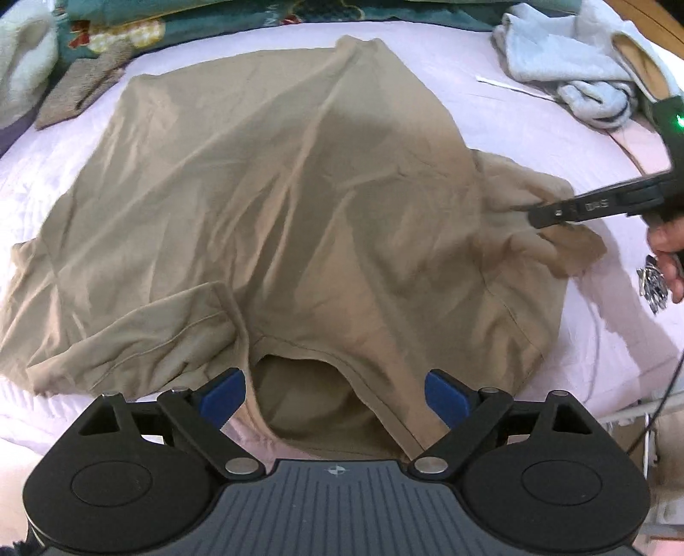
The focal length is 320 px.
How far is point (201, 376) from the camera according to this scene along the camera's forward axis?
0.206m

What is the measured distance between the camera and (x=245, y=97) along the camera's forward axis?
34.0 centimetres

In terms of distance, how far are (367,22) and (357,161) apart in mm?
553

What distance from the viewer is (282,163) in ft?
0.908

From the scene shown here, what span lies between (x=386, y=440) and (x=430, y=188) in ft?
0.699

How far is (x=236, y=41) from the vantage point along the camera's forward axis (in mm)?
470

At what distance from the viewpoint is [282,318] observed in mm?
224

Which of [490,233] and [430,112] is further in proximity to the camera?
[430,112]

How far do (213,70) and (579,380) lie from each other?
613 mm

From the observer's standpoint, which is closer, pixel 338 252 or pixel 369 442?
pixel 369 442

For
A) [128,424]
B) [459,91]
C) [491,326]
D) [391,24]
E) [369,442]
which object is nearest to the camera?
[128,424]

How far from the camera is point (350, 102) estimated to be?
0.331 m

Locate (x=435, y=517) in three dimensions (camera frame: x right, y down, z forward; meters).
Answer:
(0.017, 0.039, 0.045)

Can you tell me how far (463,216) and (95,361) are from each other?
317 mm

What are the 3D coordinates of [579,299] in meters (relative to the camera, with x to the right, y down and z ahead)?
(0.223, 0.003, 0.235)

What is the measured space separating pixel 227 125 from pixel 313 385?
0.287 m

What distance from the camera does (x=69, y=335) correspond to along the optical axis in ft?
0.643

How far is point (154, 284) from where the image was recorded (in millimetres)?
226

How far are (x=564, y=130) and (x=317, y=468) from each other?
1.859ft

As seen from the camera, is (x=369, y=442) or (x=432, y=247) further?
(x=432, y=247)

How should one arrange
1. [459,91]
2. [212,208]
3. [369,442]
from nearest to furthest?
1. [369,442]
2. [212,208]
3. [459,91]

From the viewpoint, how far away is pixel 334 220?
252mm

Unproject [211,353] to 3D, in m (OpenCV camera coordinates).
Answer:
(-0.087, 0.040, 0.210)
